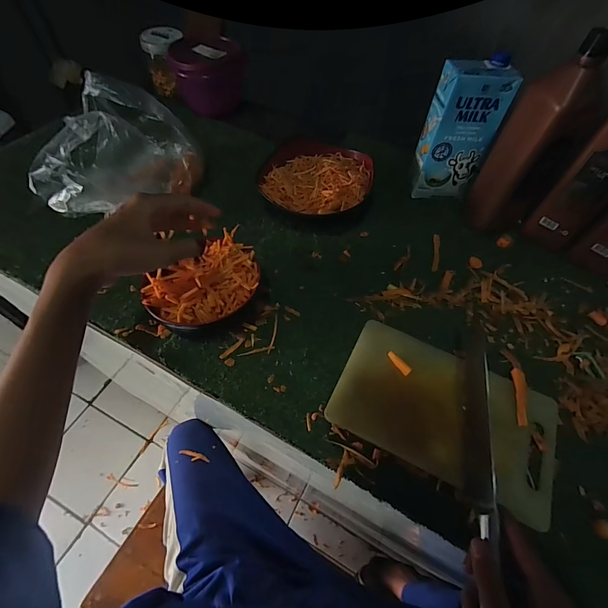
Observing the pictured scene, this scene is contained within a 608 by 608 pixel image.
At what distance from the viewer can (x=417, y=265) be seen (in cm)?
51.5

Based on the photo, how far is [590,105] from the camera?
409 mm

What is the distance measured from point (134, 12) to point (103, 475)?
5.971 ft

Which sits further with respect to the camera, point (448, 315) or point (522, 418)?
point (448, 315)

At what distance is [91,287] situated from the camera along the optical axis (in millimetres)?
280

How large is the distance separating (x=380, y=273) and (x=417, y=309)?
80mm

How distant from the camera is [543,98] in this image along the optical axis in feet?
1.364

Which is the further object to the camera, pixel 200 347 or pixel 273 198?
pixel 273 198

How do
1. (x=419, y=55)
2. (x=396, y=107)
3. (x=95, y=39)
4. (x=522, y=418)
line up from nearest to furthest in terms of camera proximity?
(x=522, y=418), (x=419, y=55), (x=396, y=107), (x=95, y=39)

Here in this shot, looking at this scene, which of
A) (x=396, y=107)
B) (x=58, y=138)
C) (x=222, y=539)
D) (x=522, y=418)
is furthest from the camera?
(x=396, y=107)

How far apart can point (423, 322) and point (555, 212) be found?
28.0 cm

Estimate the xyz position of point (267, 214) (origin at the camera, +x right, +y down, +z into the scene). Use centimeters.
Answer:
(-6.3, -15.4, 57.4)

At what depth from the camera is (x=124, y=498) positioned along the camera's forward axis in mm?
1225

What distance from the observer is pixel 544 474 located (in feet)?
1.182

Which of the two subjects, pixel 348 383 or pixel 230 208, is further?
pixel 230 208

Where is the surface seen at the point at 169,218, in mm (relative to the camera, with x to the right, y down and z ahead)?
(-153, -97, 380)

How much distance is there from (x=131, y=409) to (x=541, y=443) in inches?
55.71

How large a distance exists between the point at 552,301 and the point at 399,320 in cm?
24.1

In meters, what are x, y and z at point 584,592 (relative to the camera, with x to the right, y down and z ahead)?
(0.263, 0.271, 0.313)

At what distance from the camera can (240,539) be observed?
531 mm

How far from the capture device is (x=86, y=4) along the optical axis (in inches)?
49.24

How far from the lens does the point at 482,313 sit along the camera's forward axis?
473 mm

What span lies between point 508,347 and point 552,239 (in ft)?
0.705
